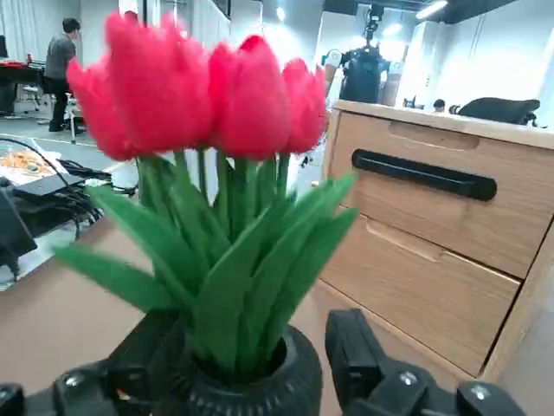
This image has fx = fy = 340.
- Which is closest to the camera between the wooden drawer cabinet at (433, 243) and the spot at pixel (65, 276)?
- The wooden drawer cabinet at (433, 243)
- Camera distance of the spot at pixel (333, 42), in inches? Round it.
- 240 in
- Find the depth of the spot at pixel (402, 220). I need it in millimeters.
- 486 mm
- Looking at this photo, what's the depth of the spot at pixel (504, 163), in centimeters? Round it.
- 38 cm
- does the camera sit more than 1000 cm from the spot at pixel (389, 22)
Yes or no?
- No
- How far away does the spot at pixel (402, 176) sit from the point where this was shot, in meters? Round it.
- 0.44 m
